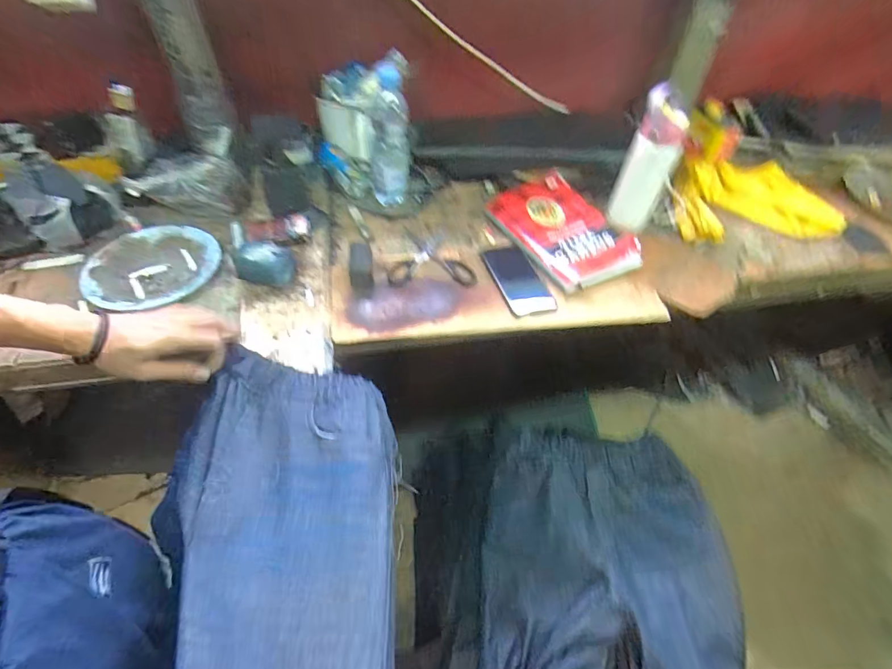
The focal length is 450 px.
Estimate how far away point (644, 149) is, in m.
0.787
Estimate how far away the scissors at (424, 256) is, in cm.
78.5
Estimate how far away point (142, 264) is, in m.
0.713
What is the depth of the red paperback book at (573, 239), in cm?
83.5
